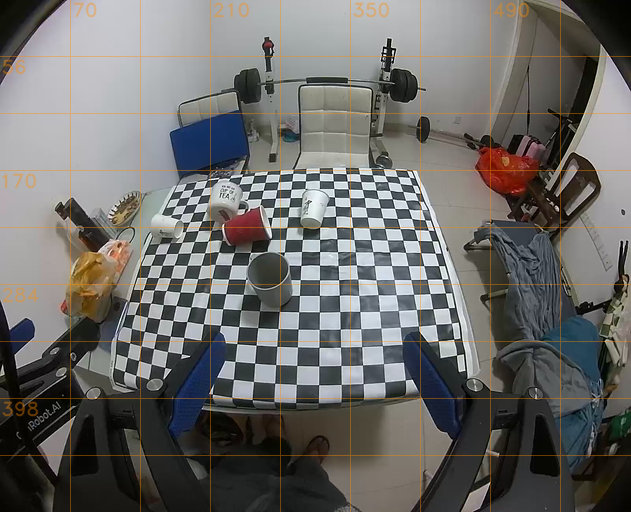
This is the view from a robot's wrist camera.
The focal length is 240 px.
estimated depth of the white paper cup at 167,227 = 60.6 cm
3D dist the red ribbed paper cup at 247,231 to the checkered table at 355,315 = 32.1 cm
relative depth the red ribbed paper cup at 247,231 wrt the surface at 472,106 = -129.5 cm
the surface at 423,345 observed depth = 9.8 cm
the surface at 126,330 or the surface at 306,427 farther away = The surface at 306,427
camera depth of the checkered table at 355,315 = 52.2 cm
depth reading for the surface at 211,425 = 89.6 cm
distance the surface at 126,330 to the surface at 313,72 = 236.2 cm
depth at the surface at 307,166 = 127.0 cm
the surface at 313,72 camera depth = 171.1 cm
